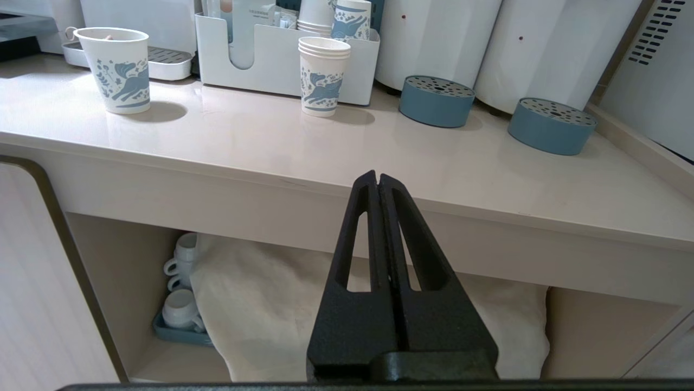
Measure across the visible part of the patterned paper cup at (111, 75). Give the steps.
True size: about 10.6 cm
Opposite edges: (111, 27), (112, 112)
Size in the image = sqrt((112 - 111)^2 + (112 - 27)^2) = 85 px
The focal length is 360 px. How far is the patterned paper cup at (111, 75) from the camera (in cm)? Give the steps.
Distance from the camera = focal length * true size / size in the image = 360 * 10.6 / 85 = 44.9 cm
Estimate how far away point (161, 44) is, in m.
0.63
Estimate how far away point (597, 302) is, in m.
0.60
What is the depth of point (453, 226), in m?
0.40
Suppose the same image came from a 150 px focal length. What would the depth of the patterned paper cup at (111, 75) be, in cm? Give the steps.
Distance from the camera = focal length * true size / size in the image = 150 * 10.6 / 85 = 18.7 cm
